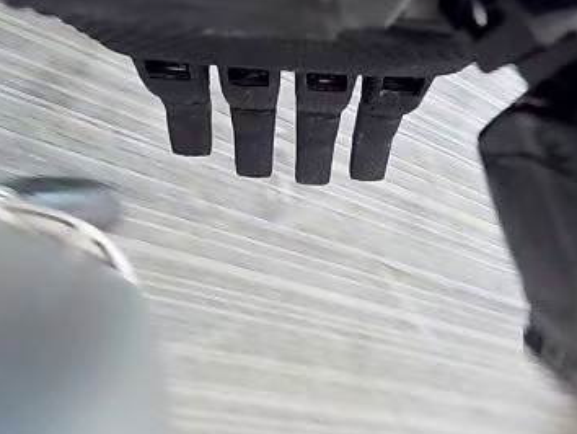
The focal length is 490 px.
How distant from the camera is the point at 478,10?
0.058m

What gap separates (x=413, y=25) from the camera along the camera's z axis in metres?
0.067

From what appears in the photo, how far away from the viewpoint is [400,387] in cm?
73.2

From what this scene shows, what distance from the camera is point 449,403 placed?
76.2cm

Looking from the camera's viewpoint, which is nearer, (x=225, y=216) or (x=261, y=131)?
(x=261, y=131)

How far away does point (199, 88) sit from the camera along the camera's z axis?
5.13 inches

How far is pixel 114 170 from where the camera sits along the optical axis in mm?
559

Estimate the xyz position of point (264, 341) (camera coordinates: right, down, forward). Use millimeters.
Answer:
(-30, 160, 660)

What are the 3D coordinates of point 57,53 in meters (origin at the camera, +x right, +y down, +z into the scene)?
(-0.239, -0.171, 0.522)

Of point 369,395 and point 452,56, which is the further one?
point 369,395

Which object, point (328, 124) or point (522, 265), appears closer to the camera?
point (522, 265)

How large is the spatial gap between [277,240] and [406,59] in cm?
56.6

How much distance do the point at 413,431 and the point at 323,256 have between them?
0.312 meters

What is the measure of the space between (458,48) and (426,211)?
0.648m

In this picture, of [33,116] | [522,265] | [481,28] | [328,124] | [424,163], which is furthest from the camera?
[424,163]

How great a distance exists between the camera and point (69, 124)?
0.539 meters

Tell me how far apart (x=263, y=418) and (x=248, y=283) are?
185 mm

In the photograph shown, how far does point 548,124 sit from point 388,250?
63.2 cm

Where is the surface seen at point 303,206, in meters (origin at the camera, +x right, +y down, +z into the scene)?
(0.020, -0.015, 0.644)

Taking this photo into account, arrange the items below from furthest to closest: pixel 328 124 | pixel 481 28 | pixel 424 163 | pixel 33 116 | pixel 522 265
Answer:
1. pixel 424 163
2. pixel 33 116
3. pixel 328 124
4. pixel 522 265
5. pixel 481 28

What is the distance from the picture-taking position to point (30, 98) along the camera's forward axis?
0.523 metres

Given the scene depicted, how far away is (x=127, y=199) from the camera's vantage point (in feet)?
1.865

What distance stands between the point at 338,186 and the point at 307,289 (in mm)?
143
